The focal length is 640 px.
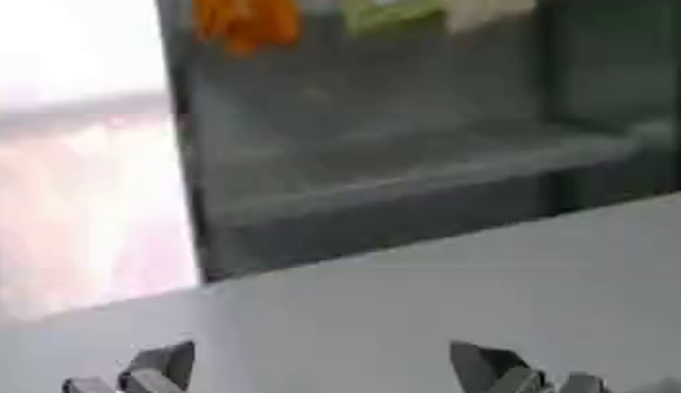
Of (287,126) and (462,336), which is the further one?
(287,126)

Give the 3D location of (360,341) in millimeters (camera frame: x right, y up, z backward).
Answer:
(14, -109, -479)

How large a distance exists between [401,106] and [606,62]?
503 mm

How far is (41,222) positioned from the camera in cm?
163.8

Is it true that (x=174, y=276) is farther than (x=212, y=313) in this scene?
Yes

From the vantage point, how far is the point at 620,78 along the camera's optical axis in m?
1.627

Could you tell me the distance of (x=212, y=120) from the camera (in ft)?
4.857

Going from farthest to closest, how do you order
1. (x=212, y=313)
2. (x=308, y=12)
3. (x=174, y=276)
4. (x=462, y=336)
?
(x=174, y=276), (x=308, y=12), (x=212, y=313), (x=462, y=336)

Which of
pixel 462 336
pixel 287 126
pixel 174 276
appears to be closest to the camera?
pixel 462 336

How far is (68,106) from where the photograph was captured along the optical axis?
1.592 m

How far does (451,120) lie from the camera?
5.399 ft

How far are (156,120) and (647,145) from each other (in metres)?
1.150

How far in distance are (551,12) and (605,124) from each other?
30.7 cm

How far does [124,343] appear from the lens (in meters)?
0.511

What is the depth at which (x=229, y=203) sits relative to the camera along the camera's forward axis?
118.5cm

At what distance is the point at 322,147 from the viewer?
5.136 ft

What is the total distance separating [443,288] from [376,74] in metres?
1.072

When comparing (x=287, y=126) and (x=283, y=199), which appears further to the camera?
(x=287, y=126)

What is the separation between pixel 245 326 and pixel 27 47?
133.8 centimetres

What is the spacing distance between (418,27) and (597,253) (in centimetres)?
69.3

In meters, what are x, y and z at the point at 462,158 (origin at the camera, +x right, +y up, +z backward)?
(0.249, 0.077, -1.340)

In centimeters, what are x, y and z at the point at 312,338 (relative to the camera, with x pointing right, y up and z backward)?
(-2.3, -11.0, -49.3)

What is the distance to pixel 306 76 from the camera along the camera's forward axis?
1520mm
